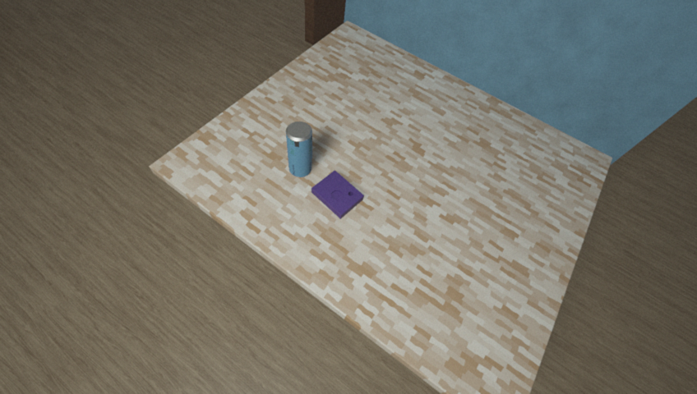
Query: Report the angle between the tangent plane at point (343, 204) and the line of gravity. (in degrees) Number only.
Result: 89
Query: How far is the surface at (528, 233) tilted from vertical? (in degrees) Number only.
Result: 90
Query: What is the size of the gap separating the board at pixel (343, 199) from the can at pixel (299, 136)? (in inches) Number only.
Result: 1.5
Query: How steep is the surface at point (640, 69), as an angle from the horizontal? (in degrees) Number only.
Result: 90
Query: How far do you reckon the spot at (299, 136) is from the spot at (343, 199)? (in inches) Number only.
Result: 6.5
